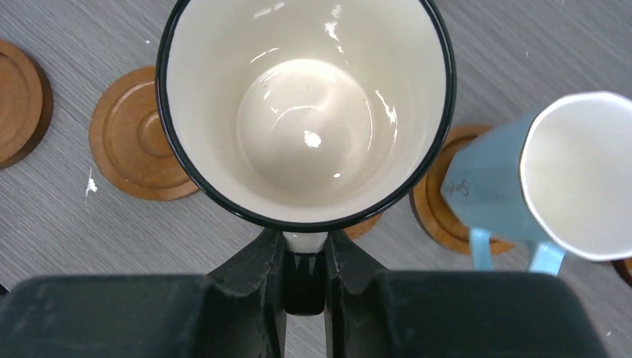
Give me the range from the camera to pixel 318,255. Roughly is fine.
108 mm
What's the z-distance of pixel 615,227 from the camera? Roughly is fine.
163 mm
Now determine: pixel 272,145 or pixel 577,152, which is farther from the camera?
pixel 577,152
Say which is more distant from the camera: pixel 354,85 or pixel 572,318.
pixel 354,85
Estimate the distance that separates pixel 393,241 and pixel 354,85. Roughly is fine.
173 mm
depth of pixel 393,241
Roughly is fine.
267 mm
